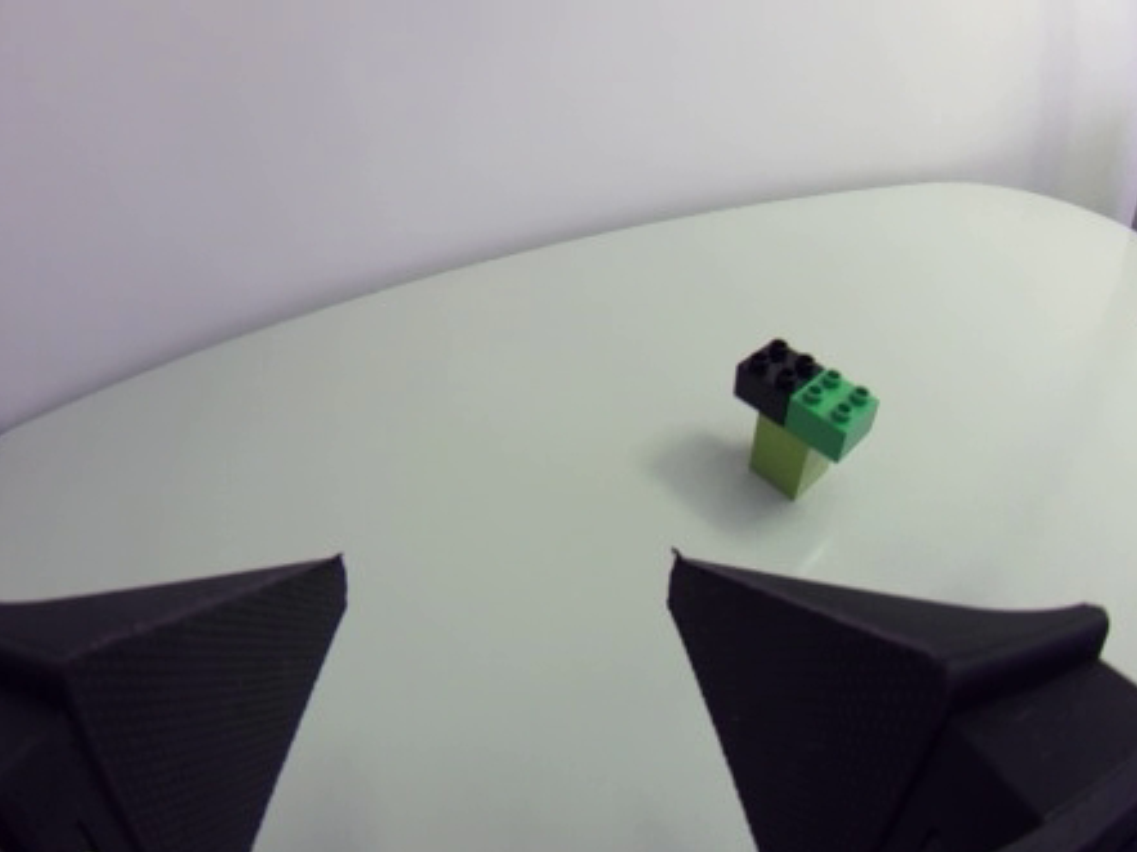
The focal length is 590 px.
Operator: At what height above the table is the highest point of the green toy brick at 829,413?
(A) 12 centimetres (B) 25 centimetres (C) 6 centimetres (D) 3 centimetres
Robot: (C) 6 centimetres
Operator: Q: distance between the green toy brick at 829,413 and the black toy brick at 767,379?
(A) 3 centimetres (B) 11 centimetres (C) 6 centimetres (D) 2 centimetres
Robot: (A) 3 centimetres
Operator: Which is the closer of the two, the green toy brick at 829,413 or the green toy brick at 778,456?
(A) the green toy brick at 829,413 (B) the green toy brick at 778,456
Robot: (A) the green toy brick at 829,413
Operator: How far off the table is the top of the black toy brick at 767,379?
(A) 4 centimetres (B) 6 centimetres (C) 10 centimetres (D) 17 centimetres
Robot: (B) 6 centimetres
